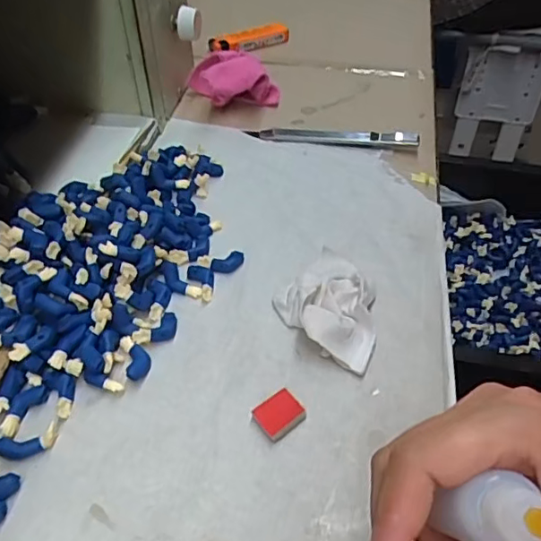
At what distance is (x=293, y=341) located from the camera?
0.31 meters

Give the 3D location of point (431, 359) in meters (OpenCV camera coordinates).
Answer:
(0.087, 0.048, 0.307)

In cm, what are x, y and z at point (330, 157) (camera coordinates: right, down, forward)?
(4.6, -8.7, 43.6)

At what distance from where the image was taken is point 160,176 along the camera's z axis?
391 mm

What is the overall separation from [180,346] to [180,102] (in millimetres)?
261

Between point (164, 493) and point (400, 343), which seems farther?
point (400, 343)

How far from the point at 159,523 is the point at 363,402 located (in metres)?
0.11

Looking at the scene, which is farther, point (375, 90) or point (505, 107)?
point (505, 107)

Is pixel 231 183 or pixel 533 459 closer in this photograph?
pixel 533 459

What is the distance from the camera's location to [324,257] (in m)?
0.35

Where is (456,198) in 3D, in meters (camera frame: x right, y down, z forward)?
(0.224, -0.087, 0.682)

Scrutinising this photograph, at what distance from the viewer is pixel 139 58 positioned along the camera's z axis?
0.41m

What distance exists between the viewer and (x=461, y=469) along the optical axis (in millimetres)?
166

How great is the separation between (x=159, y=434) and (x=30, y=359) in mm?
79

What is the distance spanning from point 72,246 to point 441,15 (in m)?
0.98

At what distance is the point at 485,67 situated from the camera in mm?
1157

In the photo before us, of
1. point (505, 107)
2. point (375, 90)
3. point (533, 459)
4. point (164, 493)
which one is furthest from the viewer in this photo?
point (505, 107)

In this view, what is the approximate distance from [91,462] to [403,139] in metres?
0.31

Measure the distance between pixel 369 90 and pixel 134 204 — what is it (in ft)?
0.89

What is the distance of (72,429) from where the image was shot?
28.1 centimetres

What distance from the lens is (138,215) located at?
13.91 inches

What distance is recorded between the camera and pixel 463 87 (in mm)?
1209

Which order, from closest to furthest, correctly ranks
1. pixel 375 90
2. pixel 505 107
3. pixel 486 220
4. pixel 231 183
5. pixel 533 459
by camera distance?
pixel 533 459, pixel 231 183, pixel 375 90, pixel 486 220, pixel 505 107
